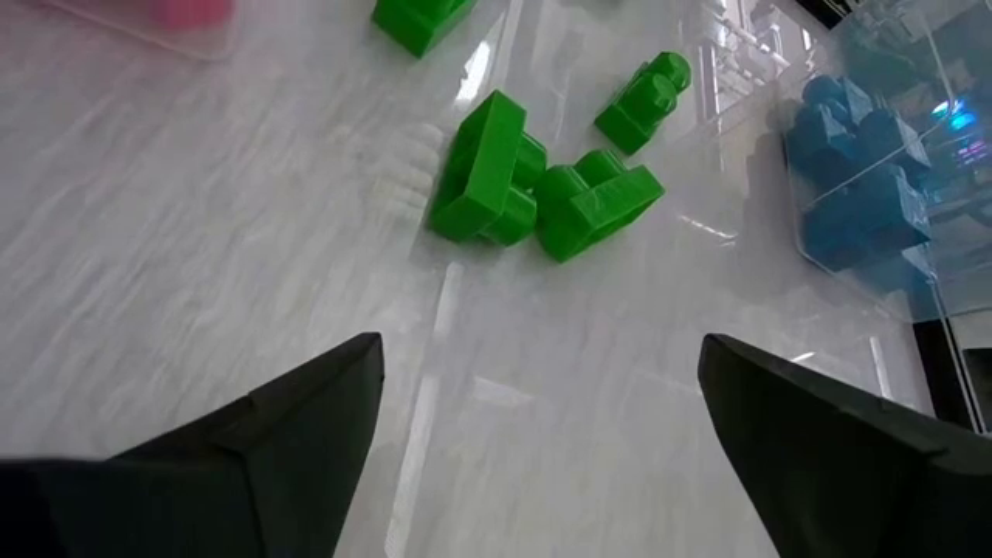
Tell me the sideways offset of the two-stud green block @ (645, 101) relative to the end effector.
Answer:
Right 0.077 m
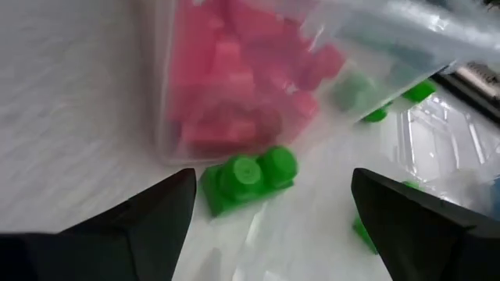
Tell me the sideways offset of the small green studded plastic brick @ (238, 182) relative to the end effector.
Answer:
Left 0.015 m
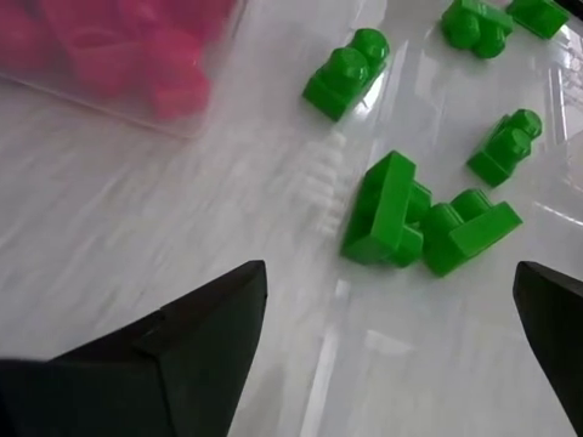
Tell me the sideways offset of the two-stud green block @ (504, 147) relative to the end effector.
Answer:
Right 0.104 m
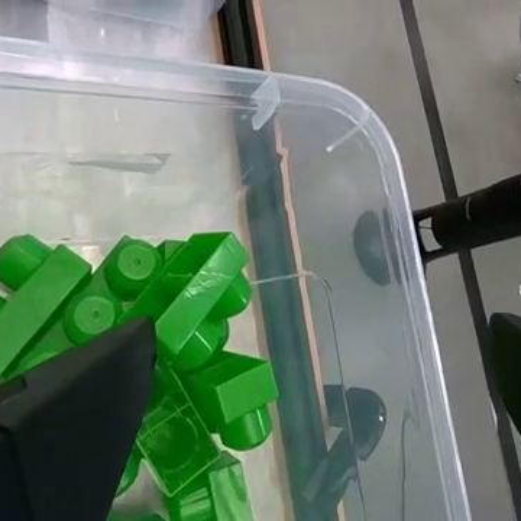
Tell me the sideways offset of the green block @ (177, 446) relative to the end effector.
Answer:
Left 0.055 m
